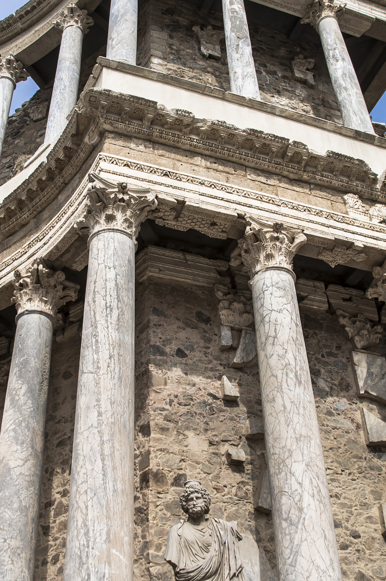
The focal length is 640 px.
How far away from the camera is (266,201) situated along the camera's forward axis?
8.71 meters

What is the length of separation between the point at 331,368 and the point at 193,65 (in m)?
6.73

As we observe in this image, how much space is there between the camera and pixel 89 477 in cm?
597

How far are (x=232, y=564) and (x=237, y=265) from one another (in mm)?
4200

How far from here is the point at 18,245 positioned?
974 centimetres

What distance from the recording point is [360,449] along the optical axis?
30.5 ft

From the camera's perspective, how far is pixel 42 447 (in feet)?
26.0

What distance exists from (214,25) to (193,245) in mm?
6270

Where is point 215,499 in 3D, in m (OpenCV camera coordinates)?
(0.28, 2.63, 7.98)

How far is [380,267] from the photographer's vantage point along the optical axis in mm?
9411

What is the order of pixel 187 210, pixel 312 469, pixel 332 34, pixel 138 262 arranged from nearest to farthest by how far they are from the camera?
pixel 312 469 → pixel 187 210 → pixel 138 262 → pixel 332 34

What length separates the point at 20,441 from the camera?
7.76m

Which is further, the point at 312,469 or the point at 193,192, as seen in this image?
the point at 193,192

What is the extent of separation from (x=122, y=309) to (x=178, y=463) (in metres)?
2.26

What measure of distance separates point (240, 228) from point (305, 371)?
2.20 m

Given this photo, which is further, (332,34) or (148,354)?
(332,34)

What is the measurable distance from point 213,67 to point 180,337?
6.54 metres

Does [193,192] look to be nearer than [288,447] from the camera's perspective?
No

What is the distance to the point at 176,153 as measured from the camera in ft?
28.1

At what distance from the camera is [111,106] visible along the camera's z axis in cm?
824

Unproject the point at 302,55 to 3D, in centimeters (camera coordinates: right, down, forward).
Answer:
(245, -523, 1451)

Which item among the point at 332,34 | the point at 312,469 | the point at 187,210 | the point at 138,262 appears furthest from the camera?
the point at 332,34

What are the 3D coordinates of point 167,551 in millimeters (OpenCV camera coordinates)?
(-256, 2662, 6457)
